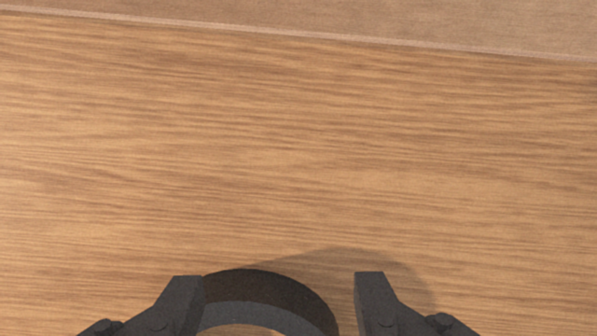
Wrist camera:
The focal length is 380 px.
* **the surface at (399, 25) → the surface at (135, 285) length:** 100.4 cm
* **the surface at (225, 97) depth (from camera):** 16.8 cm
* **the surface at (482, 3) camera distance:** 100.8 cm
* **closer one (the surface at (29, 141), the surface at (399, 25)):** The surface at (29, 141)
* **the surface at (135, 285) depth:** 21.4 cm
* **direct distance the surface at (482, 3)–the surface at (542, 0):** 15.3 cm
* **the surface at (75, 269) camera distance:** 21.0 cm
* **depth at the surface at (542, 0):** 100.0 cm
